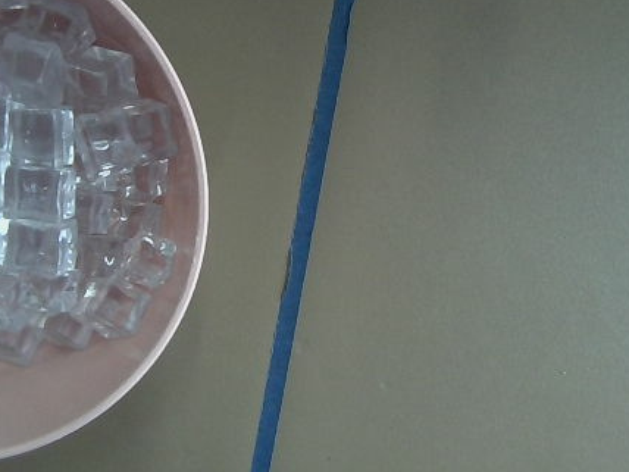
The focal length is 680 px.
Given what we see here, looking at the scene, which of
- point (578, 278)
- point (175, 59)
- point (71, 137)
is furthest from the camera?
point (578, 278)

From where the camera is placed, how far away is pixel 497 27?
13.32 inches

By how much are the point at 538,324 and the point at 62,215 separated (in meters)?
0.246

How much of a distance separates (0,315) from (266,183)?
13.7cm

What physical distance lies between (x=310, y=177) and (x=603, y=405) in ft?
0.661

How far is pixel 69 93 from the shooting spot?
0.280 metres

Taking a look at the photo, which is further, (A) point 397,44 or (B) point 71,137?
(A) point 397,44

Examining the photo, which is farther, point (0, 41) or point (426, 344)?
point (426, 344)

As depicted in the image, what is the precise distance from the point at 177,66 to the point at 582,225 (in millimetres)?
224

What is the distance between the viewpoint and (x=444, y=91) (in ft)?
1.122

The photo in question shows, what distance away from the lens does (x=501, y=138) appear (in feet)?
1.143

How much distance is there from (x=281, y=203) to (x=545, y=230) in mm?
139

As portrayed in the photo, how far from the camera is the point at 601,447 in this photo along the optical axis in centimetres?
38.2

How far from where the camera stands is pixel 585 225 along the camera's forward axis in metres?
0.360

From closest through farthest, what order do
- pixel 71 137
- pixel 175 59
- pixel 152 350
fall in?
pixel 152 350, pixel 71 137, pixel 175 59

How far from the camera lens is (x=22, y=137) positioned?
27.7 centimetres

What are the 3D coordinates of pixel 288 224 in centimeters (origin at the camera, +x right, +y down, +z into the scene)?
(-1.3, -0.6, 34.8)

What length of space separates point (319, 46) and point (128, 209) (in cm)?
12.4

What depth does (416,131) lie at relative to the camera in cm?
34.5

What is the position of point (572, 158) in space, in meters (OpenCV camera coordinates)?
(0.133, -0.040, 0.353)

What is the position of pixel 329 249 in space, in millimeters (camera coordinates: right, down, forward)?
(8, 7, 352)

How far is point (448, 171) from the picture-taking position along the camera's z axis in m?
0.349

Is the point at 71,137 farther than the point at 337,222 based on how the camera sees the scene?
No
